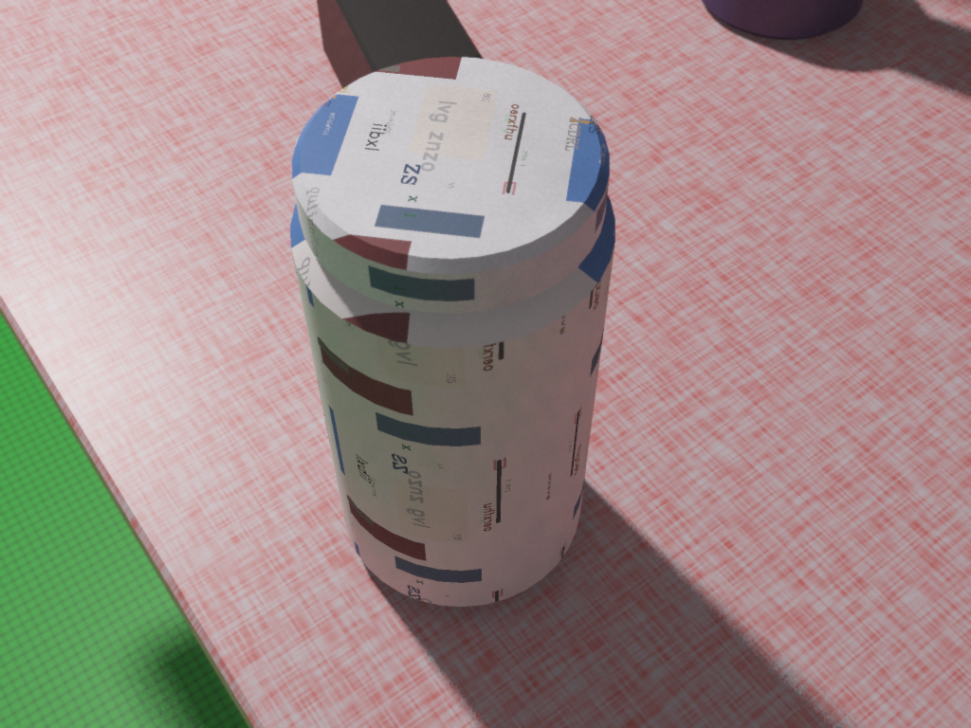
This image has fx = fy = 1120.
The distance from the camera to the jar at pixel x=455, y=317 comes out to 0.215m.
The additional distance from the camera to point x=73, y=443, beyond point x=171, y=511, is 0.819m.
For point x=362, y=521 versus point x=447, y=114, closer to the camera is point x=447, y=114.
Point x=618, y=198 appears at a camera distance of 0.411m.
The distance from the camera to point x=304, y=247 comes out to 0.229m.
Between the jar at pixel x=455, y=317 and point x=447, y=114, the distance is 0.044m.
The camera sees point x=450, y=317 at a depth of 0.215m.
